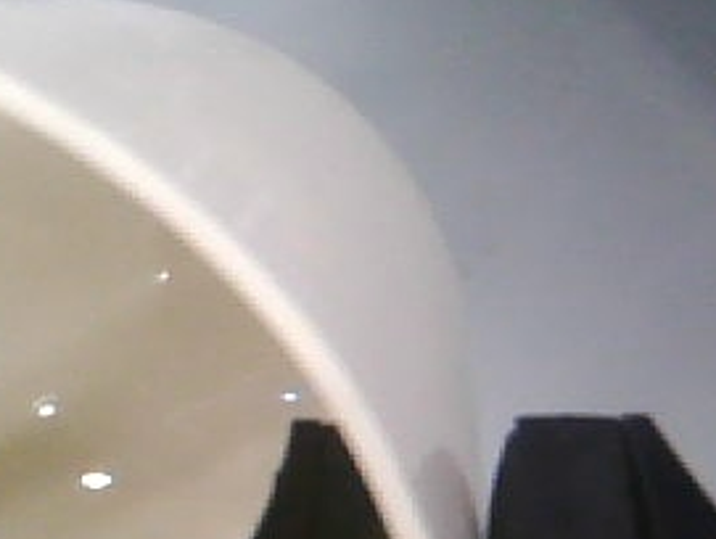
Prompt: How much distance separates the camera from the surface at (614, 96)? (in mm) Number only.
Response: 1189

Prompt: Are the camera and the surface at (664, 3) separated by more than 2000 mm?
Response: no

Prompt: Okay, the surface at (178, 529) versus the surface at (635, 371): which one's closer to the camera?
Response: surface at (178, 529)

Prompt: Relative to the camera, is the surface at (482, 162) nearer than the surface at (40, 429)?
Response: no

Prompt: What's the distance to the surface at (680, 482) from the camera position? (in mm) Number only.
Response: 99

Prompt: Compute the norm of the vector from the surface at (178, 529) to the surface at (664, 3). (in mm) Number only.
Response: 1133

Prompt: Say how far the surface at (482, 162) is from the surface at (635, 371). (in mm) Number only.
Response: 238

